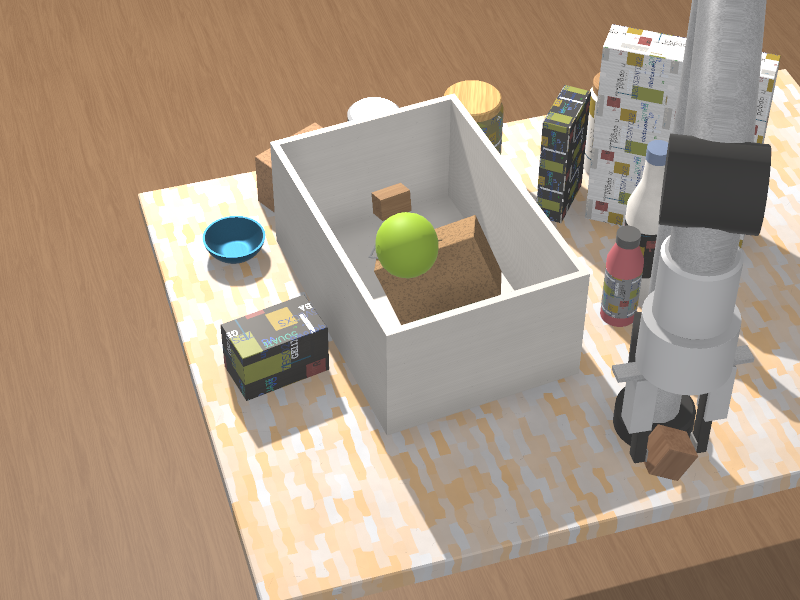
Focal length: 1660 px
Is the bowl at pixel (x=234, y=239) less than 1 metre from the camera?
no
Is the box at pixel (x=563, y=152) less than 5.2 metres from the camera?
yes
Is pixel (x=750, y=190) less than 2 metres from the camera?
yes
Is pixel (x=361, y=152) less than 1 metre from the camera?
no
